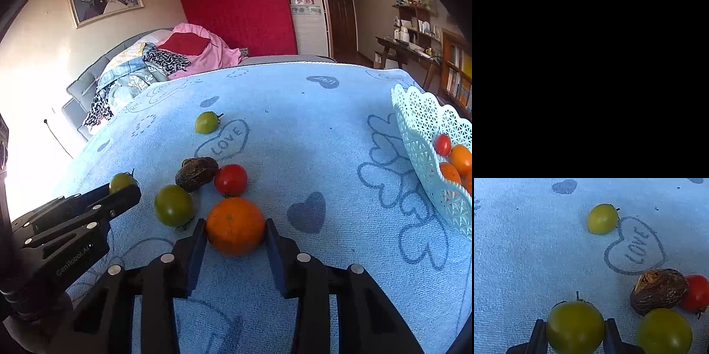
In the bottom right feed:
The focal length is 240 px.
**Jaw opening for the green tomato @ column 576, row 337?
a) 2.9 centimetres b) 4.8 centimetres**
a)

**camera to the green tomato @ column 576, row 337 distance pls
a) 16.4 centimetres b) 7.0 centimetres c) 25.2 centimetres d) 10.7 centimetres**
d)

